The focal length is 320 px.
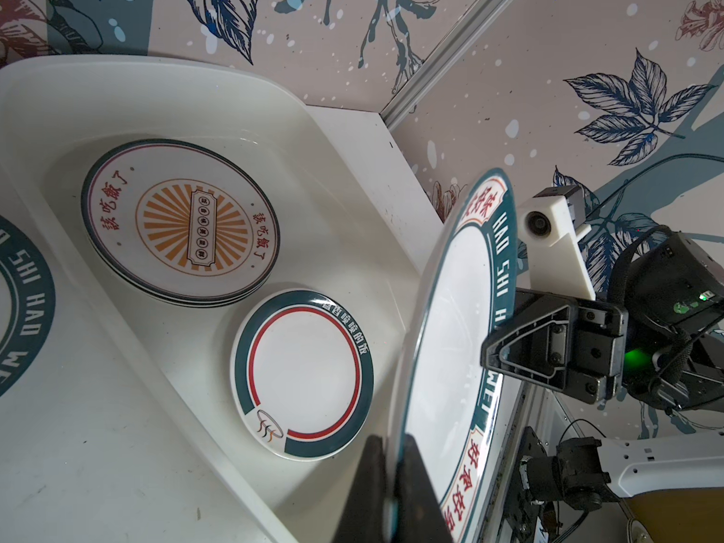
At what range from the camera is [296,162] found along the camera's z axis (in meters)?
0.49

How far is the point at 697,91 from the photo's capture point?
18.96 inches

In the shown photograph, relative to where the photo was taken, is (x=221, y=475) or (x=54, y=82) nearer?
(x=221, y=475)

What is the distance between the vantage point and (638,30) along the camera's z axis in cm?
50.8

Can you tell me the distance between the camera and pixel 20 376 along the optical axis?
25.2cm

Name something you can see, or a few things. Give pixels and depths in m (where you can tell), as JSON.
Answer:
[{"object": "big white plastic tub", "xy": [354, 187], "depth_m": 0.466}, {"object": "round white teal-rimmed plate", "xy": [447, 334]}]

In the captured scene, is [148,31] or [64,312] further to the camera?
[148,31]

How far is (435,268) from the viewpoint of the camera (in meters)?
0.10

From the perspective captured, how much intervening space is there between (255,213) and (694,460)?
2.106 ft

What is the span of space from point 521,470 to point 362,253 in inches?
18.42

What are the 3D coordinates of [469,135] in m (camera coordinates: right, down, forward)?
(0.260, -0.306, 0.742)

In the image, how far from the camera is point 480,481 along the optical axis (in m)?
0.18

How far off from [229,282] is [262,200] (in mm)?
115

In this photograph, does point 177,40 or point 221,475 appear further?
point 177,40

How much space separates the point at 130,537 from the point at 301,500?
5.45 inches

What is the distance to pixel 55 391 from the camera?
0.26m

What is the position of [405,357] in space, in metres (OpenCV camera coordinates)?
(0.012, 0.022, 0.088)

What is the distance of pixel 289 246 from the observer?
448mm
